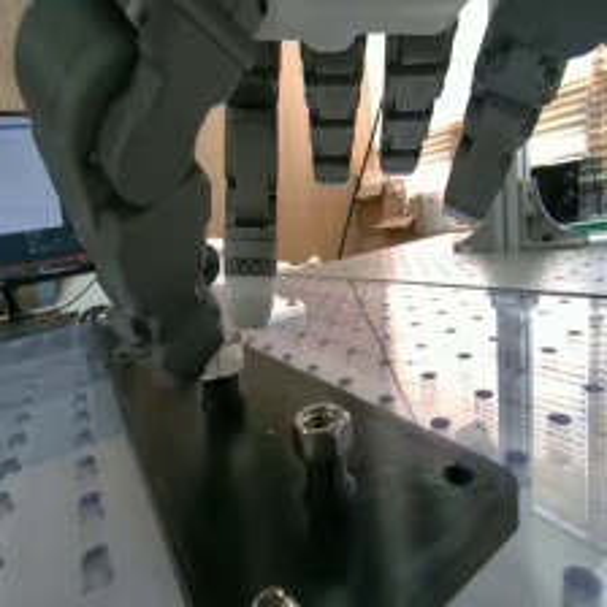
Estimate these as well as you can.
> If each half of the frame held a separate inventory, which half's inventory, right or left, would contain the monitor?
Left
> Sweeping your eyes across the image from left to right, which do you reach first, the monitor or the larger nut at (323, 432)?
The monitor
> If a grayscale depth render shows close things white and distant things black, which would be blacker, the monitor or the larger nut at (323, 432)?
The monitor
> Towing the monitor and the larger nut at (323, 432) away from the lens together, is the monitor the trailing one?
No
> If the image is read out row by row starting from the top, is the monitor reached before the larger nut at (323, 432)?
Yes
